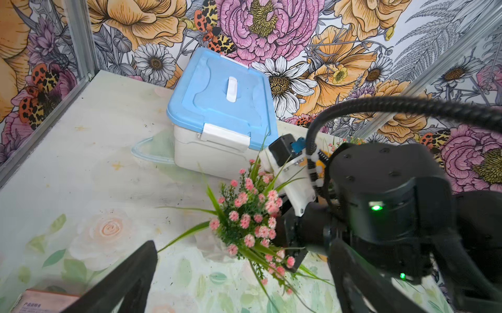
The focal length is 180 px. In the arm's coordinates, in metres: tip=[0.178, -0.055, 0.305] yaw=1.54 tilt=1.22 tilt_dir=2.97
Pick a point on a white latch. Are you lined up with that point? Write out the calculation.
White latch: pixel (218, 135)
Where the gripper would land if it went straight down: (183, 297)
Gap right in the picture ≈ -0.005 m (measured parallel to the ground, though from here the point appears right of the landing spot)
Gap up in the picture ≈ 0.215 m
Picture right, in the arm's axes = (cos(yaw), sin(yaw)) = (cos(1.54), sin(1.54)) = (0.031, 1.000)
Picture up, in the arm's axes = (-sin(yaw), cos(yaw)) = (-1.000, 0.031)
Move = gap right × picture right + gap up × picture up = -0.005 × (0.031, 1.000) + 0.215 × (-1.000, 0.031) = (-0.215, 0.002) m
Target = tip + move = (0.178, -0.055) + (-0.215, 0.002) = (-0.037, -0.053) m
Distance to move = √((-0.215)² + 0.002²) = 0.215 m
Lined up (within 0.02 m)? 0.215 ≥ 0.02, so no
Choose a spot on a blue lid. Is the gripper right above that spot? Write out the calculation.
Blue lid: pixel (199, 104)
Where the gripper would land if it went straight down: (183, 297)
Gap right in the picture ≈ -0.052 m (measured parallel to the ground, though from here the point appears right of the landing spot)
Gap up in the picture ≈ 0.279 m
Picture right, in the arm's axes = (cos(yaw), sin(yaw)) = (cos(1.54), sin(1.54)) = (0.031, 1.000)
Picture up, in the arm's axes = (-sin(yaw), cos(yaw)) = (-1.000, 0.031)
Move = gap right × picture right + gap up × picture up = -0.052 × (0.031, 1.000) + 0.279 × (-1.000, 0.031) = (-0.281, -0.043) m
Target = tip + move = (0.178, -0.055) + (-0.281, -0.043) = (-0.103, -0.098) m
Distance to move = √((-0.281)² + (-0.043)²) = 0.284 m
Lined up (within 0.02 m)? 0.284 ≥ 0.02, so no
